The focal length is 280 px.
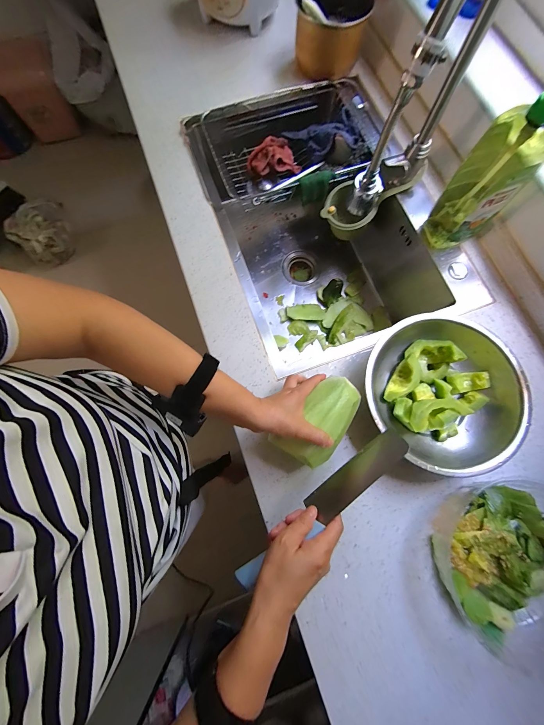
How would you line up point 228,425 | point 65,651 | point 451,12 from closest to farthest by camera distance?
point 65,651 < point 451,12 < point 228,425

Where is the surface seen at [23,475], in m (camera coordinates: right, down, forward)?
(-0.152, 0.069, 0.172)

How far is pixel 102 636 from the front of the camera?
0.197 m

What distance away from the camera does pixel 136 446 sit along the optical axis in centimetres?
30.3

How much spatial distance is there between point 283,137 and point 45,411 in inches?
29.52

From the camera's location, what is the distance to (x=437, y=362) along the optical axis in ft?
1.589

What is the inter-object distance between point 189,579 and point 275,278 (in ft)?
2.501

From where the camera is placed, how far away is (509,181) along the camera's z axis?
0.417 meters

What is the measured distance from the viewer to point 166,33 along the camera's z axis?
2.197 ft

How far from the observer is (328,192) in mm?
661

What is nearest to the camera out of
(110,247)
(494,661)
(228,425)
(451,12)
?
(451,12)

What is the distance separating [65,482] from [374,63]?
951 mm

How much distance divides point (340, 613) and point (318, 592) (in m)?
0.039

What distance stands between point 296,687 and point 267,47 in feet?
5.100

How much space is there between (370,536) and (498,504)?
20.2cm

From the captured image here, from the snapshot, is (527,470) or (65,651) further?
(527,470)

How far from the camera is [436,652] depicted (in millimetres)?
415

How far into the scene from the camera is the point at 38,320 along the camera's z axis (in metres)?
0.230

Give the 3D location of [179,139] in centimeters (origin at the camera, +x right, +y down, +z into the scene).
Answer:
(-19.8, -48.0, 60.7)

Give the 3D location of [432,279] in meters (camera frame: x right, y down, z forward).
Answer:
(0.419, -0.218, 0.737)

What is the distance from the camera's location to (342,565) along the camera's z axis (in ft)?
1.411

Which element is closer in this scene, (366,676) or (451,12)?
(451,12)

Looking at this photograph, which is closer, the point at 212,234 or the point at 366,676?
the point at 366,676
